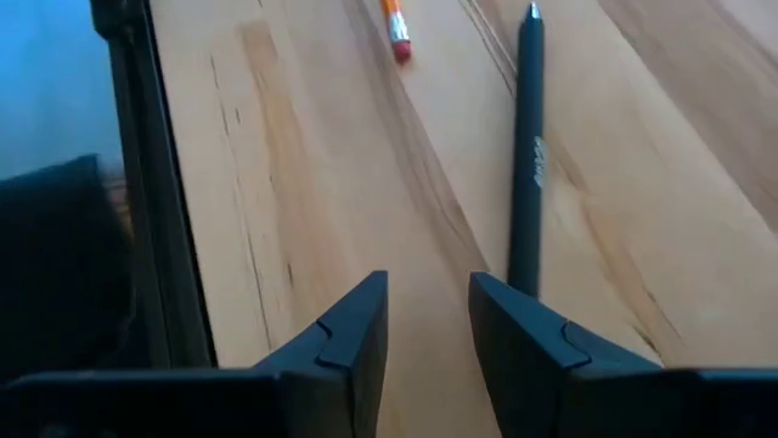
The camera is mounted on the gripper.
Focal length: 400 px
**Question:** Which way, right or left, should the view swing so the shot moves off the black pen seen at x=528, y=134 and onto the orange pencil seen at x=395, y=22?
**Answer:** left

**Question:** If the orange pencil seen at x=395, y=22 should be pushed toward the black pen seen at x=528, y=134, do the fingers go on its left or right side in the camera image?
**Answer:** left

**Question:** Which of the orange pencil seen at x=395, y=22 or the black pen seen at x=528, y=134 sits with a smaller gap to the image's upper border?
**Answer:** the orange pencil

